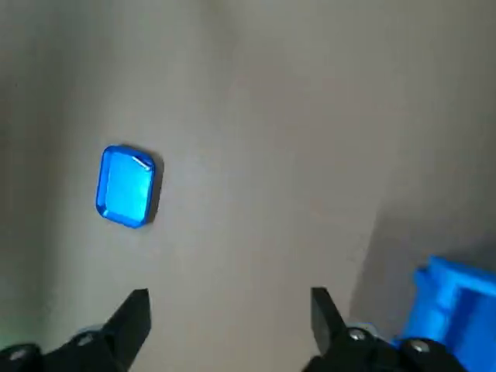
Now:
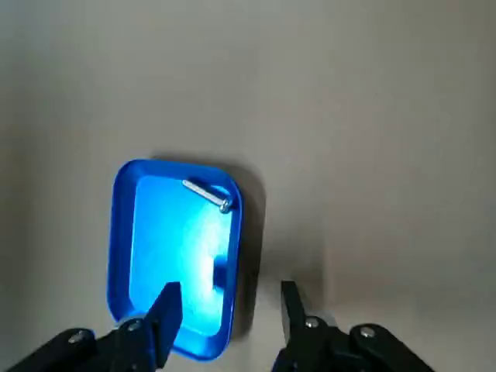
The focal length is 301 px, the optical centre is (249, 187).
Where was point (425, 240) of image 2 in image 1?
[219, 188]
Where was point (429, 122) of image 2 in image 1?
[223, 148]
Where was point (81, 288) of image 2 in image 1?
[85, 202]
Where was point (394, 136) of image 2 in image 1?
[213, 151]
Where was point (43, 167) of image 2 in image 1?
[67, 142]
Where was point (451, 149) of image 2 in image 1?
[228, 158]
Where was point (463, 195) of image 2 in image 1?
[230, 174]
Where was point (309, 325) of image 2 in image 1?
on the gripper
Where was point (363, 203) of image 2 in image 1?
[201, 173]
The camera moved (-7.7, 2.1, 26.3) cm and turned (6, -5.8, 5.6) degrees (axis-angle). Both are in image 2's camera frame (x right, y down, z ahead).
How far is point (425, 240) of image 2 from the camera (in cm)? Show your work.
Same point in image 1: (219, 188)
Lens distortion: small
Without the rotation = (219, 188) rotated by (-6, 5.8, -5.6) degrees = (251, 221)
Parallax in x = 251 - 425 = -174 px
Pixels from centre = 251 - 249 = 2 px
Depth = (focal length * move right - pixels from centre * move ahead) / parallax = (301 * (-7.7) - 2 * 26.3) / (-174) = (-2317.7 - 52.6) / (-174) = -2370.3 / (-174) = 13.6 cm
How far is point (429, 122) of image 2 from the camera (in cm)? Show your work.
Same point in image 1: (223, 148)
Lens distortion: small
Without the rotation = (223, 148) rotated by (-6, 5.8, -5.6) degrees = (251, 181)
Parallax in x = 251 - 429 = -178 px
Pixels from centre = 251 - 249 = 2 px
Depth = (focal length * move right - pixels from centre * move ahead) / parallax = (301 * (-7.7) - 2 * 26.3) / (-178) = (-2317.7 - 52.6) / (-178) = -2370.3 / (-178) = 13.3 cm
